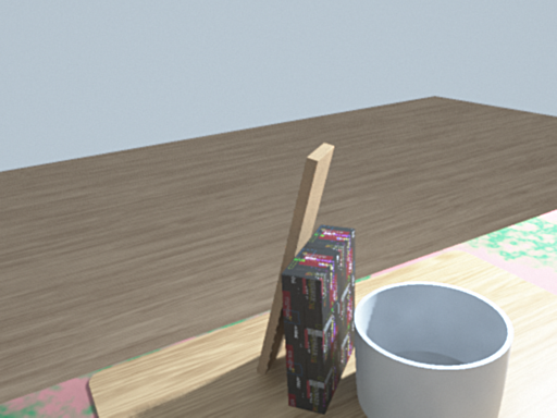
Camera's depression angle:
22 deg
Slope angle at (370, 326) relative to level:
89 deg
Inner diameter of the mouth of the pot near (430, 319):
12.4 cm
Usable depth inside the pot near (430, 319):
7.7 cm
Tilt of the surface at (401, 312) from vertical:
1 deg
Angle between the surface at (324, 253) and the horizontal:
0 deg
